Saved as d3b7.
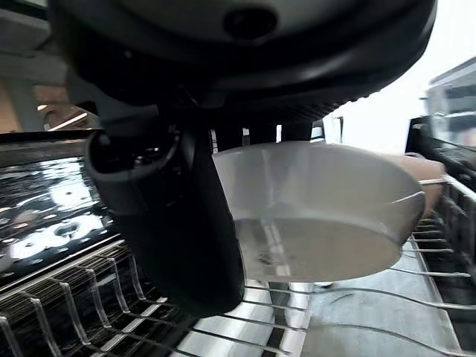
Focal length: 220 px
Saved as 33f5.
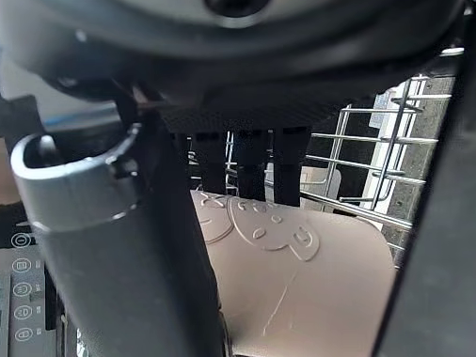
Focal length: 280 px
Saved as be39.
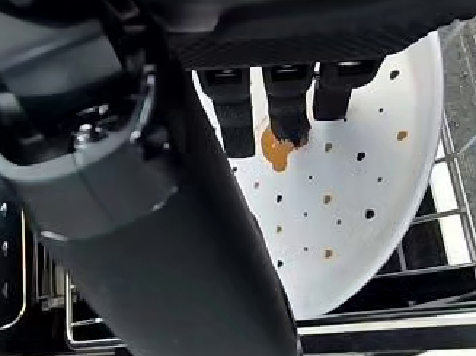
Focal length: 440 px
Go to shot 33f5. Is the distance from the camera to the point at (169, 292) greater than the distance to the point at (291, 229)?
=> nope
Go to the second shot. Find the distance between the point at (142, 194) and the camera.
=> 5.6 centimetres
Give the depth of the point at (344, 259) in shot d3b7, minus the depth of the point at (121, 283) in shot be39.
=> 5.8 centimetres
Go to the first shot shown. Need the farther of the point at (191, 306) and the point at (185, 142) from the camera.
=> the point at (191, 306)
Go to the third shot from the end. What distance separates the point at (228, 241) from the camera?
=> 7.9 centimetres
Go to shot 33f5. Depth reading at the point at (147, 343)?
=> 6.5 centimetres
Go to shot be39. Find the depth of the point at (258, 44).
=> 7.2 centimetres
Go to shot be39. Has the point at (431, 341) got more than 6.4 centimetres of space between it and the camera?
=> yep
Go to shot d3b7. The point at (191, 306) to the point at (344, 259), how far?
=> 9.1 centimetres
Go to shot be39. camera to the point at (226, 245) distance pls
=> 7.5 centimetres
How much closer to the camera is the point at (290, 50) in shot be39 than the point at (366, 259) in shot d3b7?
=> 5.1 centimetres
